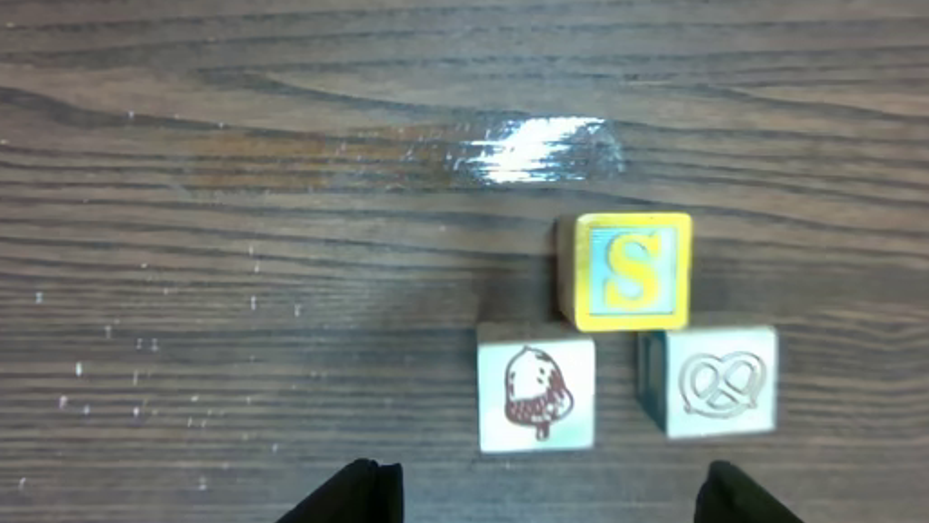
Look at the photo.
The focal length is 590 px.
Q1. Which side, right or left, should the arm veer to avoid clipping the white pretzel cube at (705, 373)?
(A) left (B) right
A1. (A)

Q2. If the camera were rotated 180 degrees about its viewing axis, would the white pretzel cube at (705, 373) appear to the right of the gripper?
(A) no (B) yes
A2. (A)

